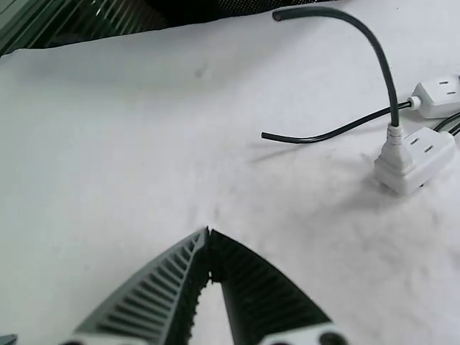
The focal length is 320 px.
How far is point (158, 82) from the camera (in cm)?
38.5
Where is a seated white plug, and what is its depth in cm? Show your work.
Pixel: (410, 161)
Endpoints: (382, 147), (440, 169)
Apparent size = √((440 − 382)² + (169 − 147)²) = 62 px
Actual size ≈ 4.3 cm
Distance from the camera = focal length × actual size ÷ apparent size = 320 × 4.3 ÷ 62 = 22.2 cm
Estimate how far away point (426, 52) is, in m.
0.312
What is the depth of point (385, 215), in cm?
22.7
